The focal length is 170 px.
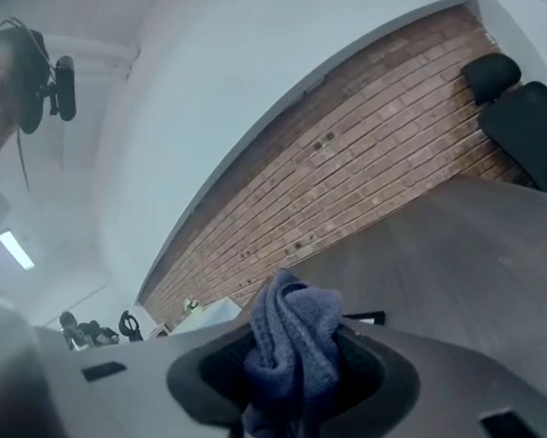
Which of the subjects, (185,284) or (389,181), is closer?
(389,181)

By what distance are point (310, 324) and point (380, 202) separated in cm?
77.6

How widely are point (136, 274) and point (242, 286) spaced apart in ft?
6.175

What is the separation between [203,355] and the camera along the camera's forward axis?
5.6 centimetres

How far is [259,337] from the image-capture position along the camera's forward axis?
0.078 meters

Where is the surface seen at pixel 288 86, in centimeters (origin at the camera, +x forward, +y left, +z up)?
(60.2, -4.9, 53.0)

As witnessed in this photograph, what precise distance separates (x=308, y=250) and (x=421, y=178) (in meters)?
0.657

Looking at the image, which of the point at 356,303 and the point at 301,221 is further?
the point at 301,221

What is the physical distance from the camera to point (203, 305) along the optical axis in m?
1.660

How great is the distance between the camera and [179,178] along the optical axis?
1013mm

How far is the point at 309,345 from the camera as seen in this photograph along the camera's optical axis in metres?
0.070

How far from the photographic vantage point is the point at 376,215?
2.338 ft

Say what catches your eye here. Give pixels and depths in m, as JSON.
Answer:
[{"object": "bunched blue cloth", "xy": [295, 354], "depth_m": 0.071}]

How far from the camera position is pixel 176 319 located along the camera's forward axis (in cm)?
227.1

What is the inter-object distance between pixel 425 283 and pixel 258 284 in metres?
1.068

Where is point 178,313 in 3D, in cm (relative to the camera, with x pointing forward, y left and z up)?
(210.6, 137.6, -129.3)

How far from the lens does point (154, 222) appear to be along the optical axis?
4.322ft

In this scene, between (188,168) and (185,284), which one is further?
(185,284)
